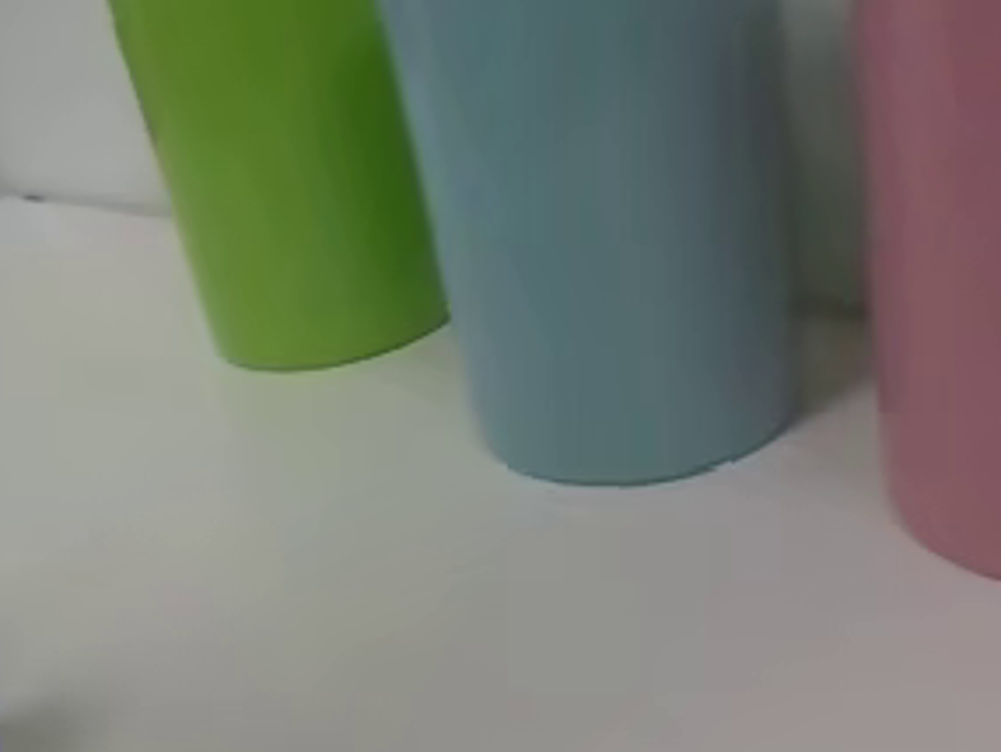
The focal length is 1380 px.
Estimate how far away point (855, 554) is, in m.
0.503
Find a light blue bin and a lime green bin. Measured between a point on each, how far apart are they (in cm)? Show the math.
Light blue bin: pixel (593, 113), depth ≈ 49.5 cm
Lime green bin: pixel (260, 75), depth ≈ 66.4 cm
Difference across the image ≈ 15.5 cm
Depth difference = 66.4 − 49.5 = 16.9 cm
Straight-line distance = √(difference across the image² + depth difference²) = √(15.5² + 16.9²) = 22.9 cm
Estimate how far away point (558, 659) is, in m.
0.482
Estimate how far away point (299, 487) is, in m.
0.625
